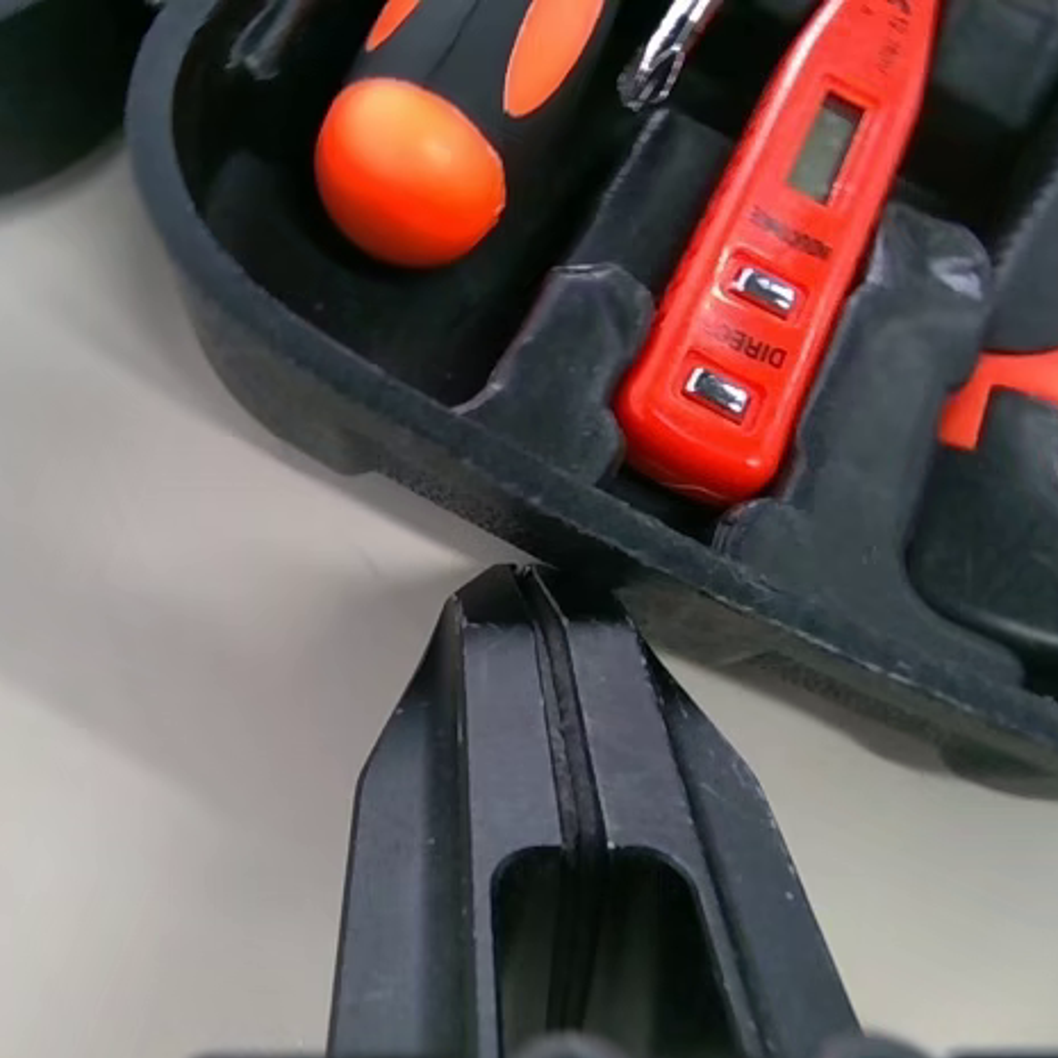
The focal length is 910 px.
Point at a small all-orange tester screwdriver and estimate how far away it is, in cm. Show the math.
Position in the image: (711, 403)
Endpoints: (711, 207), (859, 266)
Size in the image = sqrt((859 - 711)^2 + (266 - 207)^2) = 159 px
Physical size ≈ 1.9 cm
Distance from the camera = focal length * physical size / size in the image = 910 * 1.9 / 159 = 10.9 cm
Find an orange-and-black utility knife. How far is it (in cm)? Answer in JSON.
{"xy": [453, 108], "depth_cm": 9.6}
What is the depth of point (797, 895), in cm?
5.8
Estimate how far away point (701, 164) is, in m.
0.11
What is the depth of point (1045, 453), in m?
0.11
